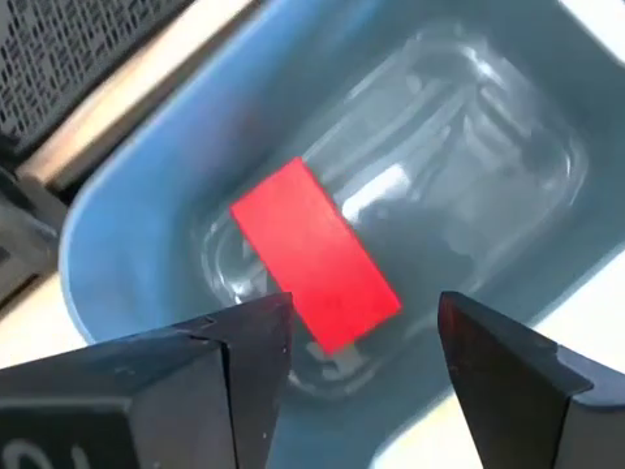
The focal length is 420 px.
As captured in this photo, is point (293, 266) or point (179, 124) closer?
point (179, 124)

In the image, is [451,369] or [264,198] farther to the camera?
[264,198]

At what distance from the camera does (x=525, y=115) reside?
139mm

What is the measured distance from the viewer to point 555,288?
0.113 metres

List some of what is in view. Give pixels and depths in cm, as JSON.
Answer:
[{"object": "red block", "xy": [317, 255], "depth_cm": 13.2}]

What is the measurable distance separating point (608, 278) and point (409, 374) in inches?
3.01

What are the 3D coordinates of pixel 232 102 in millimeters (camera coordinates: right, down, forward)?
(-21, -36, 115)

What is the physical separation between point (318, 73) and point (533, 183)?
0.262 ft

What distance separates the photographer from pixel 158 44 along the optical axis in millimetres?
162

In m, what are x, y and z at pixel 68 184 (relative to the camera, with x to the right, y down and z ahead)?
(-0.089, -0.018, 0.156)

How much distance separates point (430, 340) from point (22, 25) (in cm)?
20.1

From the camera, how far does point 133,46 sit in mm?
164

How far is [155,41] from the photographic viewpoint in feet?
0.536

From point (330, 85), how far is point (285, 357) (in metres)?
0.089

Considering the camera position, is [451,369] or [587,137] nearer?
[451,369]

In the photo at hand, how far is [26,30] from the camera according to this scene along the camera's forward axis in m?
0.174

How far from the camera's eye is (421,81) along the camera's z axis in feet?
0.472

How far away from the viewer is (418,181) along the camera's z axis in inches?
5.73
